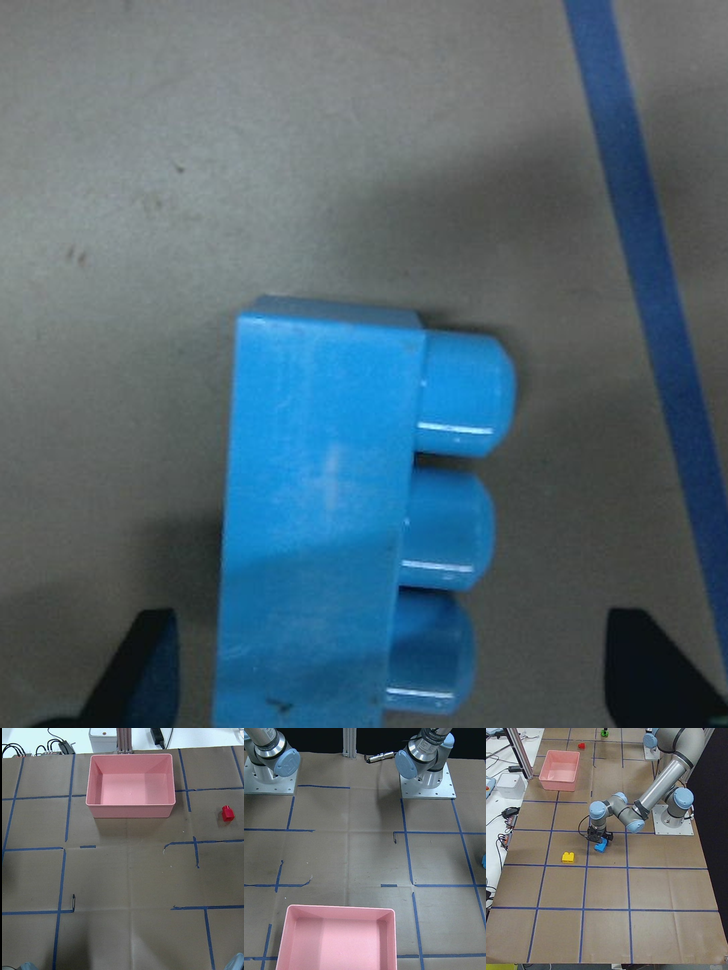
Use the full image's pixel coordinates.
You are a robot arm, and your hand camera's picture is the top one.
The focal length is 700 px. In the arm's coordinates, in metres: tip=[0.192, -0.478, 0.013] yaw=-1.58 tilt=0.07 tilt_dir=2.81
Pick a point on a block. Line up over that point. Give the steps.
Block: at (323, 533)
Spot straight below the gripper: (396, 618)
Gap right in the picture: about -0.015 m
Gap up in the picture: about 0.025 m
Picture right, in the arm's axes = (cos(yaw), sin(yaw)) = (cos(-1.58), sin(-1.58)) = (-0.009, -1.000)
Picture up, in the arm's axes = (-sin(yaw), cos(yaw)) = (1.000, -0.009)
Move = gap right * picture right + gap up * picture up = -0.015 * (-0.009, -1.000) + 0.025 * (1.000, -0.009) = (0.025, 0.015) m
Target = tip + move = (0.192, -0.478) + (0.025, 0.015) = (0.217, -0.463) m
Length of the move = sqrt(0.025^2 + 0.015^2) = 0.029 m
Already lined up (within 0.02 m)? 0.029 >= 0.02, so no
